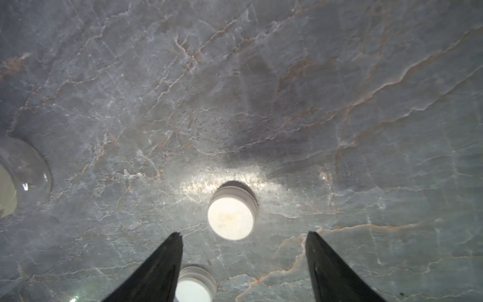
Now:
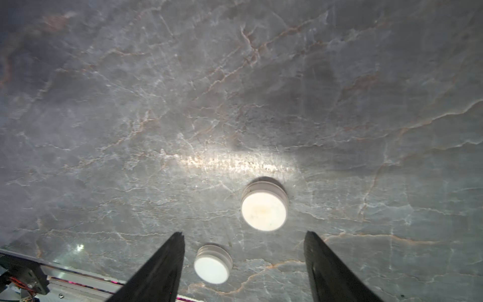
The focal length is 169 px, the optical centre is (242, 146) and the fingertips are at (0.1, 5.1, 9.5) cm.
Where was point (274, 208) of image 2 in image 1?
[239, 213]
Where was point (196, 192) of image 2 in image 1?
[165, 210]
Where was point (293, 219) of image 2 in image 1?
[266, 222]
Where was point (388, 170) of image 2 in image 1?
[345, 152]
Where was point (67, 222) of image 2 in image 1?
[47, 264]
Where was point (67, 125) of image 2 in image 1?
[35, 161]
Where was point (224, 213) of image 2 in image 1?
[196, 227]
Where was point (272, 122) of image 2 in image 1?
[222, 124]
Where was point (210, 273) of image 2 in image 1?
[192, 299]
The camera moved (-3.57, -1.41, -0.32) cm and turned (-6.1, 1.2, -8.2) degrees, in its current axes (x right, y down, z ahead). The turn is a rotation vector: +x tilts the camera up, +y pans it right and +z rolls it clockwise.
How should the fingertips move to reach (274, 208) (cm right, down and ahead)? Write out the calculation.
Match in image 1: (239, 213)
Lens distortion: small
Without the rotation = (239, 213) rotated by (6.1, -1.2, 8.2) degrees = (228, 192)
Shift in x = 228 − 274 = -46 px
Pixels from centre = 228 − 242 = -14 px
Depth = (focal length × move right − pixels from centre × move ahead) ÷ shift = (169 × (-3.57) − (-14) × (-0.32)) ÷ (-46) = (-603.33 − 4.48) ÷ (-46) = -607.81 ÷ (-46) = 13.2 cm
Right of the camera ≈ 2.5 cm
Down from the camera ≈ 4.5 cm
From the fingertips = (right, down, depth) − fingertips = (2.5, 4.5, 13.2) − (0.1, 5.1, 9.5) = (2.4, -0.6, 3.7) cm
If I closed now, would that point be between the fingertips? no
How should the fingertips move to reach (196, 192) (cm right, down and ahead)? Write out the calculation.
Match in image 1: (165, 210)
Lens distortion: small
Without the rotation = (165, 210) rotated by (6.1, -1.2, 8.2) degrees = (156, 179)
Shift in x = 156 − 196 = -40 px
Pixels from centre = 156 − 242 = -86 px
Depth = (focal length × move right − pixels from centre × move ahead) ÷ shift = (169 × (-3.57) − (-86) × (-0.32)) ÷ (-40) = (-603.33 − 27.52) ÷ (-40) = -630.85 ÷ (-40) = 15.8 cm
Right of the camera ≈ -4.3 cm
Down from the camera ≈ 4.0 cm
From the fingertips = (right, down, depth) − fingertips = (-4.3, 4.0, 15.8) − (0.1, 5.1, 9.5) = (-4.4, -1.1, 6.3) cm
If I closed now, would that point be between the fingertips? no
